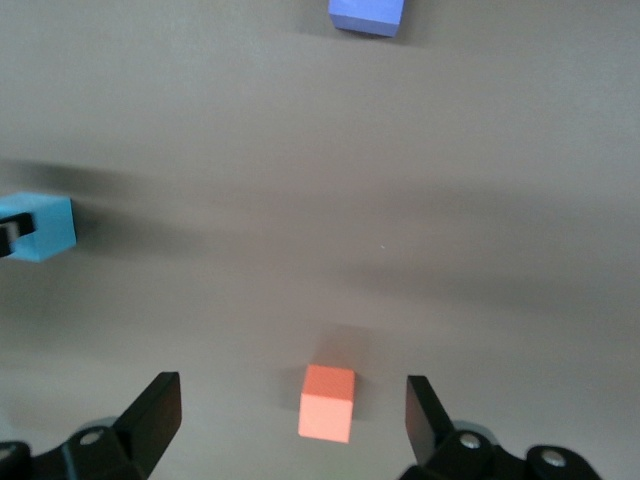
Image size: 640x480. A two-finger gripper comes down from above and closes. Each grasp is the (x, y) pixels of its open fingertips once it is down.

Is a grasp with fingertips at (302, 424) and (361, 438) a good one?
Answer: No

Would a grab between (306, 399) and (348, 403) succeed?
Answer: No

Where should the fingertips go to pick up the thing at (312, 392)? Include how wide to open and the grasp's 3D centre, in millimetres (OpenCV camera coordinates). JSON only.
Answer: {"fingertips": [[295, 397], [359, 405]], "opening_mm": 82, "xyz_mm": [6, 203, 490]}

